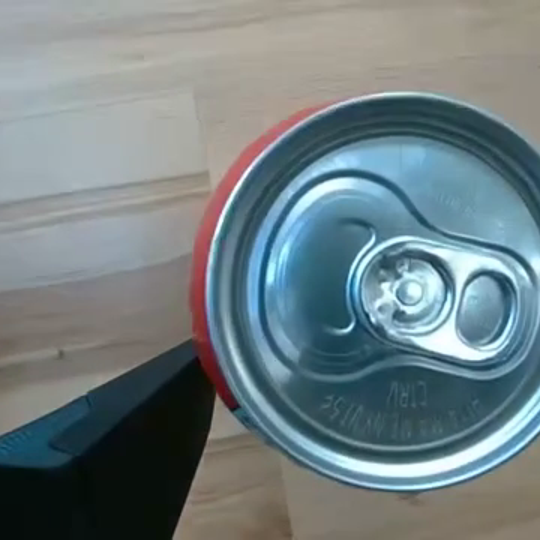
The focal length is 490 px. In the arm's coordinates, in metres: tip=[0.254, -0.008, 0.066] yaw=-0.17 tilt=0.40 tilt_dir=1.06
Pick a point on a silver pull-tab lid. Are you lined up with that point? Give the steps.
Silver pull-tab lid: at (398, 293)
Going straight down, the gripper lands at: (384, 358)
Error right in the picture ≈ -0.004 m
Error up in the picture ≈ 0.016 m
Picture right, in the arm's axes = (cos(yaw), sin(yaw)) = (cos(-0.17), sin(-0.17)) = (0.986, -0.169)
Picture up, in the arm's axes = (-sin(yaw), cos(yaw)) = (0.169, 0.986)
Move = error right × picture right + error up × picture up = -0.004 × (0.986, -0.169) + 0.016 × (0.169, 0.986) = (-0.001, 0.016) m
New position = tip + move = (0.254, -0.008) + (-0.001, 0.016) = (0.253, 0.008) m
Distance to move = √((-0.001)² + 0.016²) = 0.016 m
Lined up (within 0.02 m)? 0.016 < 0.02, so yes
